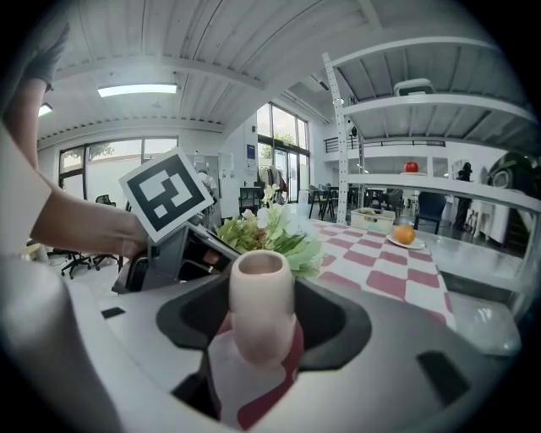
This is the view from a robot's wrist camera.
**depth from camera for point (263, 101)
Reply in plain English.**
From where the picture was taken, point (263, 101) is about 1.86 m away.

**Check whether the vase at (262, 304) lies at a greater depth than point (369, 151).**
no

**Which has more distance from the camera: point (150, 237) or point (270, 163)? Reply in plain English.**
Out of point (270, 163) and point (150, 237), the one further from the camera is point (270, 163).

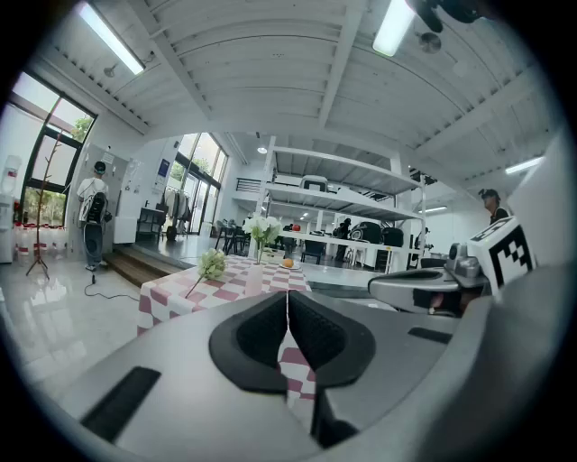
**depth from camera for the vase at (253, 281)
Reply in plain English.**
From where the picture was taken, the vase at (253, 281) is about 0.44 m away.

**Check whether point (179, 257) lies at a greater depth than point (170, 270).**
yes

**Which has more distance from the camera: point (340, 164) or point (291, 176)? Reply in plain English.**
Out of point (291, 176) and point (340, 164), the one further from the camera is point (291, 176).

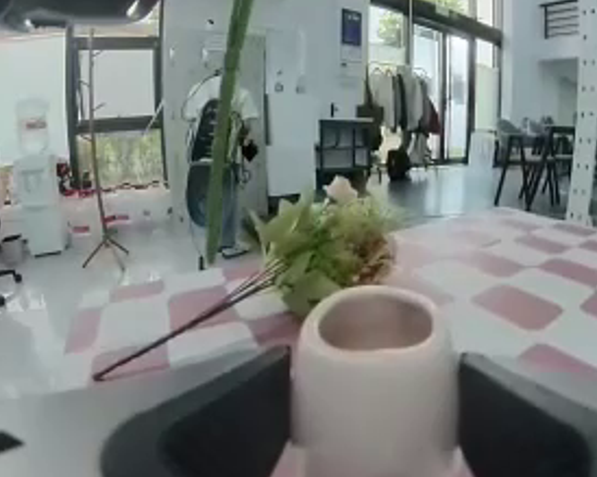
**depth from camera for the pink vase at (378, 406)
Reply in plain English.**
From where the picture was taken, the pink vase at (378, 406) is about 0.08 m away.

**Check whether point (120, 59) lies at a greater depth than point (401, 410).**
yes

**Which has more distance from the camera: point (142, 188) or point (203, 18)? Reply in plain English.**
Out of point (203, 18) and point (142, 188), the one further from the camera is point (142, 188).

